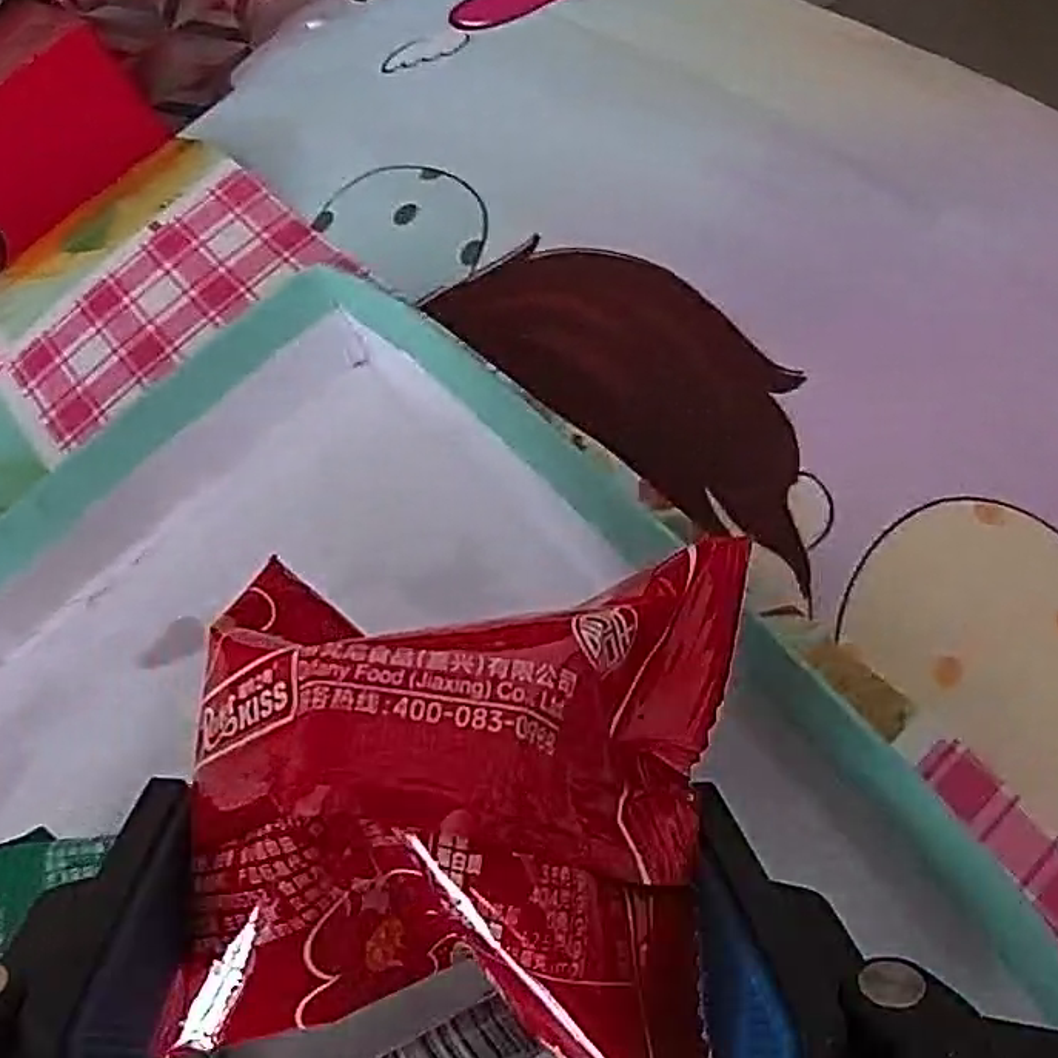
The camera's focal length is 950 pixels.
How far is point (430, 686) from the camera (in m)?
0.109
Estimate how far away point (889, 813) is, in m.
0.116
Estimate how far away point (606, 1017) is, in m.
0.092
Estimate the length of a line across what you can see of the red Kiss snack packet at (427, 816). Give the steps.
True size: about 6.0 cm
Edges: (191, 804), (697, 830)
Size in pixels = sqrt((697 - 191)^2 + (830 - 804)^2) = 507 px
